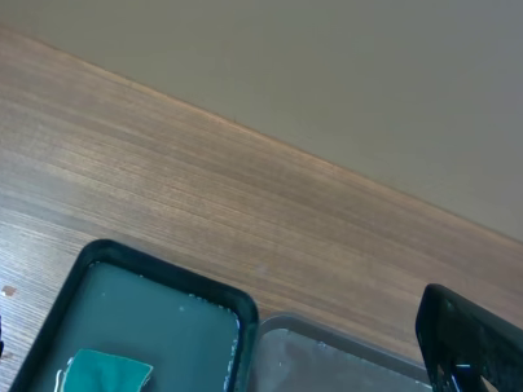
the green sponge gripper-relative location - 3.6 in to the left, 9.6 in down, 6.6 in forward
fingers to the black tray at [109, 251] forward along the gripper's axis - 10.9 in
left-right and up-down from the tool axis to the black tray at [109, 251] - 4.1 in to the left, 8.1 in down
